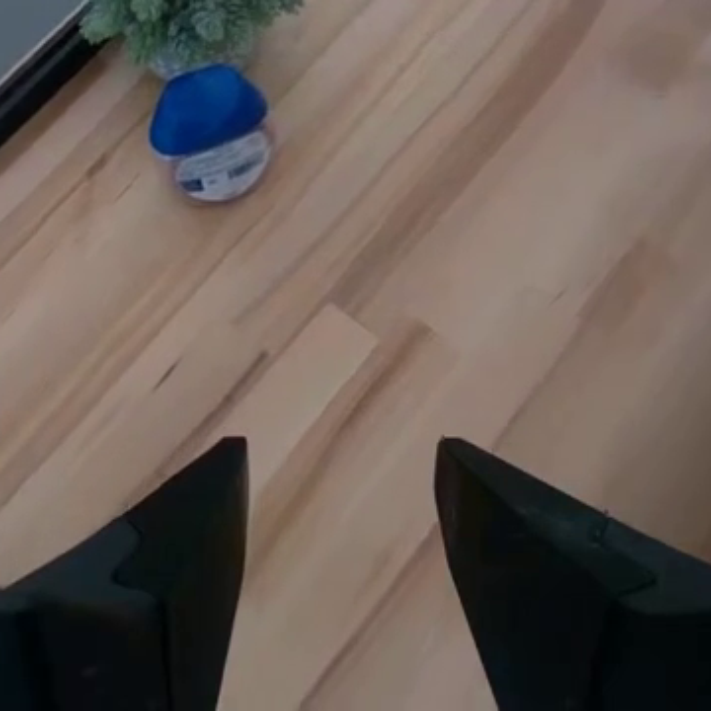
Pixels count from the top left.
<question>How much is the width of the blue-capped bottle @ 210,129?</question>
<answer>roughly 66 millimeters</answer>
